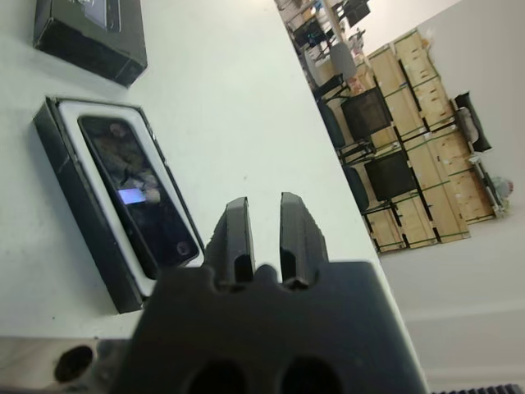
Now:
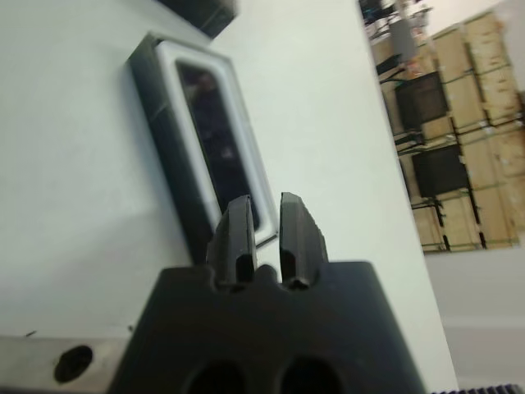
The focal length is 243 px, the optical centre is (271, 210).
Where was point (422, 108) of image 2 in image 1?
[367, 121]
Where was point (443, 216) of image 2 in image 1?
[399, 216]
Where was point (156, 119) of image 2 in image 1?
[61, 172]
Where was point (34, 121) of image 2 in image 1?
out of view
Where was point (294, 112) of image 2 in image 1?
[226, 143]
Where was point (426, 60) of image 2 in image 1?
[366, 77]
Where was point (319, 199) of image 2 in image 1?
[259, 221]
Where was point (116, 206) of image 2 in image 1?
[23, 260]
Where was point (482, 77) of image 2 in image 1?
[416, 89]
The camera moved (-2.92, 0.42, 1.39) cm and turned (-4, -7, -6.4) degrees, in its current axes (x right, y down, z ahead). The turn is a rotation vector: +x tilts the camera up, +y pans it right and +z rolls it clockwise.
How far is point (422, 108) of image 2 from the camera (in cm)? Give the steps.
Match in image 1: (367, 121)
Lens distortion: small
With the camera's turn undone = (367, 121) rotated by (4, 7, 6.4) degrees = (418, 109)
Parallax in x = 418 − 422 = -4 px, too small to triangulate
Depth ≈ 222.2 cm
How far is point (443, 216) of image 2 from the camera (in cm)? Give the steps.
Match in image 1: (399, 216)
Lens distortion: small
With the camera's turn undone = (399, 216) rotated by (4, 7, 6.4) degrees = (439, 216)
Parallax in x = 439 − 443 = -4 px, too small to triangulate
Depth ≈ 236.2 cm
